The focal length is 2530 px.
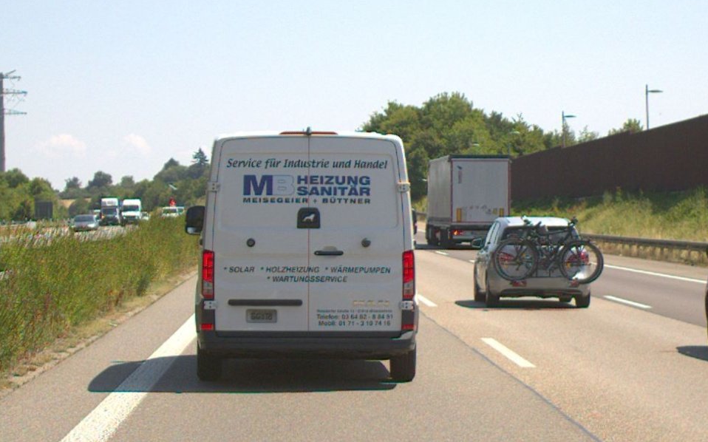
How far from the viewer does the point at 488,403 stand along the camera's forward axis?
68.3ft

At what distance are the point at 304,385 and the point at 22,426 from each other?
4.93 m

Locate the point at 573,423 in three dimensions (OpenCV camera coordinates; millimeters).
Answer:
(1641, 1506, 18950)

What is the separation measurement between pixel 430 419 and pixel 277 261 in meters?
2.63

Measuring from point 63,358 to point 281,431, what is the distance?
30.2ft

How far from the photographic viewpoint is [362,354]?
833 inches

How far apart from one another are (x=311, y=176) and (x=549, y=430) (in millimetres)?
3957

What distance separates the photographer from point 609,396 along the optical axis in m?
21.9

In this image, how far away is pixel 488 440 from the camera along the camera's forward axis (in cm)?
1741

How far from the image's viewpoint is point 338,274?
21242mm

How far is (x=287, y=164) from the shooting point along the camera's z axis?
21286 mm

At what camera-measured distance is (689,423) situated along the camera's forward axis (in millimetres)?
19044

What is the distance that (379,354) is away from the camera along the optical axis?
21.2 meters

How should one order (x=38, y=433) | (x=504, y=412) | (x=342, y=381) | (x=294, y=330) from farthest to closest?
(x=342, y=381)
(x=294, y=330)
(x=504, y=412)
(x=38, y=433)

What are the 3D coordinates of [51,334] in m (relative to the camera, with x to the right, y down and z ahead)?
(-3.37, 1.26, 28.17)

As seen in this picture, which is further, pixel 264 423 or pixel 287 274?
pixel 287 274

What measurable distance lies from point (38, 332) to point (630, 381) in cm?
669

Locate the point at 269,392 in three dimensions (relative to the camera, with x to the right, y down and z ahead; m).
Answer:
(-0.73, 1.47, 21.84)

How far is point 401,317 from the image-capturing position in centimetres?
2127

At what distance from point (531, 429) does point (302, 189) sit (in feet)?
12.6

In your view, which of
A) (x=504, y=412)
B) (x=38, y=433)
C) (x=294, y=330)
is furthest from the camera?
(x=294, y=330)

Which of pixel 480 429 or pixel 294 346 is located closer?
pixel 480 429

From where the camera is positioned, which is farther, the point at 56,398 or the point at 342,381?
the point at 342,381
